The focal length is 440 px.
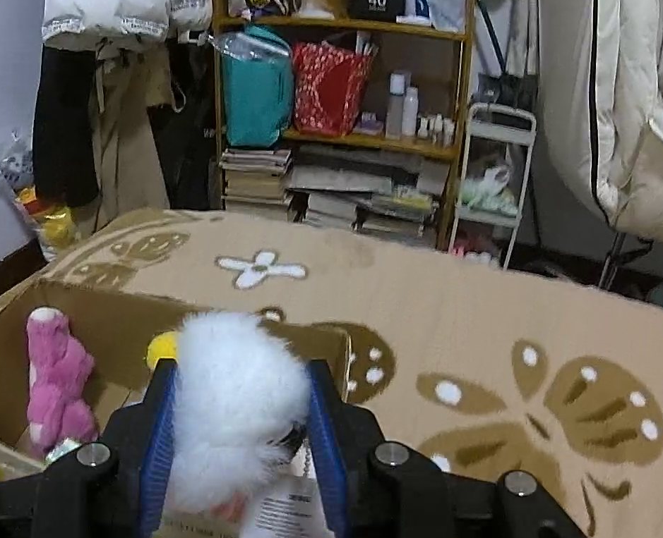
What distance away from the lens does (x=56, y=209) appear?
41.45 inches

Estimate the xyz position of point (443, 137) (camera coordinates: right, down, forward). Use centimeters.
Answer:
(32.9, -36.8, 117.9)

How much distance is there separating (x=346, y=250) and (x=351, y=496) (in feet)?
1.76

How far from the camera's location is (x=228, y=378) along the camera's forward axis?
0.10 meters

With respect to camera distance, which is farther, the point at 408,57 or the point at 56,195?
the point at 408,57

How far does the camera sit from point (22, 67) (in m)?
0.95

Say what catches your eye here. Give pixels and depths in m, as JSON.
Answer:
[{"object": "fluffy white plush", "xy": [237, 400], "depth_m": 0.093}]

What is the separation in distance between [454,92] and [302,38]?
1.663 ft

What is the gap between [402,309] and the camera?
496 millimetres

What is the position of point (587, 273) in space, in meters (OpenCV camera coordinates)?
(0.967, 0.020, 1.424)

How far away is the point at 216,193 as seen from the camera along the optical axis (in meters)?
1.27

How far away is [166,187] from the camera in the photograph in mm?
1243

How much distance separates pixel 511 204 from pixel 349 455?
3.905 ft

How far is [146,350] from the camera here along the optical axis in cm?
30.6

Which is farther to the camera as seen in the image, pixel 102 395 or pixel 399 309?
pixel 399 309

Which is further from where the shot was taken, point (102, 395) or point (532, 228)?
point (532, 228)

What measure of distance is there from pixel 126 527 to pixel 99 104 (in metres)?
1.18

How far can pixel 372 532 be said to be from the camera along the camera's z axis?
6.4 centimetres
